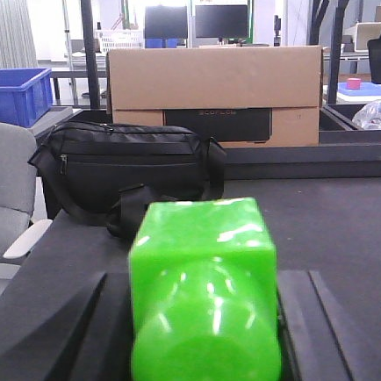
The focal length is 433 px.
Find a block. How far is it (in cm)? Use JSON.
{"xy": [202, 249], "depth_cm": 8.9}
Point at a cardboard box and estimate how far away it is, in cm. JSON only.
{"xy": [214, 90], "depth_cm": 91.2}
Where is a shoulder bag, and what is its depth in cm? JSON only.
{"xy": [127, 173], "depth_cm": 78.7}
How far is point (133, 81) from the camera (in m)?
0.91
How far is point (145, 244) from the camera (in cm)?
9.2
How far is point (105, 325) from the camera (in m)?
0.09
